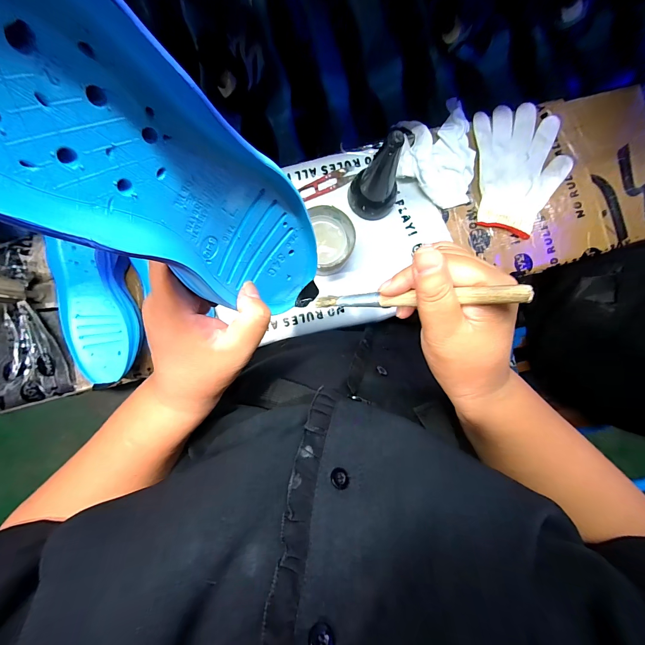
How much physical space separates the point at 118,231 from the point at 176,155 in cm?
4.2

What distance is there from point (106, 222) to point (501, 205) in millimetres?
502

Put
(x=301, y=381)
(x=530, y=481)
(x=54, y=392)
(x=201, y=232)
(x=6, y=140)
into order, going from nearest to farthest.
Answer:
(x=6, y=140) < (x=201, y=232) < (x=530, y=481) < (x=301, y=381) < (x=54, y=392)

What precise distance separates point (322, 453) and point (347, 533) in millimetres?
43

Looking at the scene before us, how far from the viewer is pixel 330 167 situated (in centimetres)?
44.8

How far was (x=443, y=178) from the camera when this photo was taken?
1.484 feet

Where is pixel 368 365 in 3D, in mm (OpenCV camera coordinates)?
(44, 41, 291)

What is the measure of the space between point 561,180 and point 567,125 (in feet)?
0.317

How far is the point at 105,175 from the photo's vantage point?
4.45 inches

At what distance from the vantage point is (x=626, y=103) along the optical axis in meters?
0.457

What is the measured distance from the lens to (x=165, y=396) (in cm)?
21.6

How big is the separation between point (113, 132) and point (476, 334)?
0.202 metres

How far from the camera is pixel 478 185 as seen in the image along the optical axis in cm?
45.4

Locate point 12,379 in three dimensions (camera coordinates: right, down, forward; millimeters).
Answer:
(-441, 81, 428)

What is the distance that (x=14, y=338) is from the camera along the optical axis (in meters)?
0.431

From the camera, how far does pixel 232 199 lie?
6.64 inches

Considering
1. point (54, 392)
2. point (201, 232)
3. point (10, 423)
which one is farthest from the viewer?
point (10, 423)

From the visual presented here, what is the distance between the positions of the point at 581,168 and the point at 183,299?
606mm

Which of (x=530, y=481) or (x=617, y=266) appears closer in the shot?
(x=530, y=481)

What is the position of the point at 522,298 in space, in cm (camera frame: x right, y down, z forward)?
(10.8, -1.3, 16.3)

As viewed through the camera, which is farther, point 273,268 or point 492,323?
point 273,268

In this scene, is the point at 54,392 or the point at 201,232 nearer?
the point at 201,232

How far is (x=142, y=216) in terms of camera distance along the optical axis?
13.0cm
